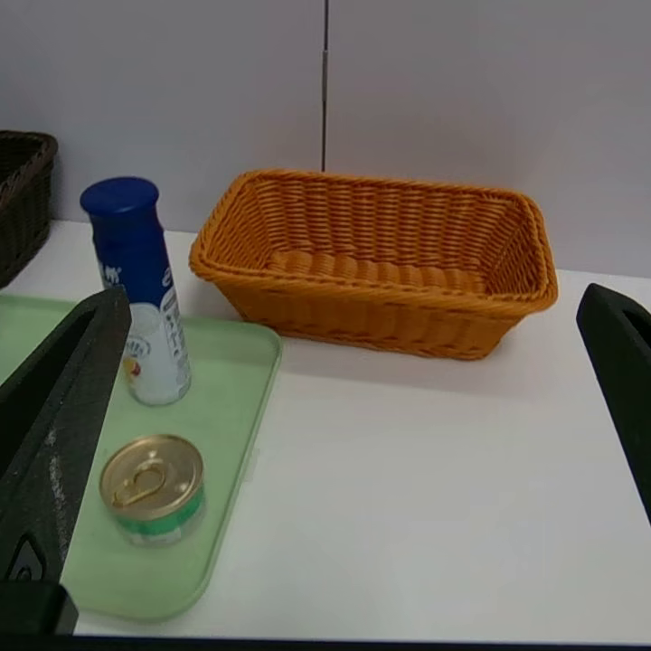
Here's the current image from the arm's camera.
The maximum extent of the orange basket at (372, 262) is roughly 28.8 centimeters.
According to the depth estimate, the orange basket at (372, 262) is 60.9 centimeters from the camera.
